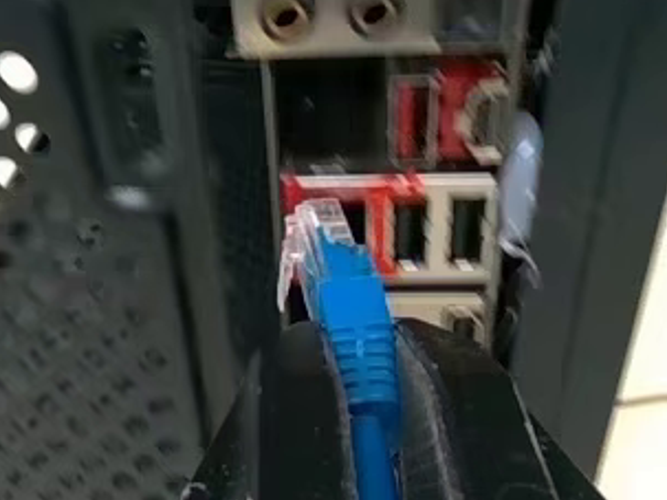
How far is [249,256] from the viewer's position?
0.139 metres

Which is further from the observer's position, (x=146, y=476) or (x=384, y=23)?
(x=146, y=476)

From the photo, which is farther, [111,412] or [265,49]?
[111,412]

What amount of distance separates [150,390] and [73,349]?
0.016 meters

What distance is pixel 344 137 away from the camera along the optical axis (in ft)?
0.431

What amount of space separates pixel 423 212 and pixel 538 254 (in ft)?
0.063

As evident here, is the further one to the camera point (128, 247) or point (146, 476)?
point (146, 476)

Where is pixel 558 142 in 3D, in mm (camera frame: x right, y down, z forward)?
(32, -15, 128)

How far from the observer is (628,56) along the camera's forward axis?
12.0cm

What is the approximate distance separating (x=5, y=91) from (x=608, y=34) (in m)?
0.082

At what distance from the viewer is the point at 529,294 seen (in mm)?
143

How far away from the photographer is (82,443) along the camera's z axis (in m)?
0.161

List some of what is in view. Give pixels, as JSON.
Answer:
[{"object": "blue ethernet cable", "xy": [373, 472]}]

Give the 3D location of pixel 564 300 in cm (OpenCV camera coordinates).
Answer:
(3.7, 0.8, 14.4)

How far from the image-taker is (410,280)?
0.144 m

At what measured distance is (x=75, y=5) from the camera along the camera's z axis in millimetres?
113

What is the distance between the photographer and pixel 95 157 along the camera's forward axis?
0.125 metres

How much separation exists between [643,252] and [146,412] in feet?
0.291
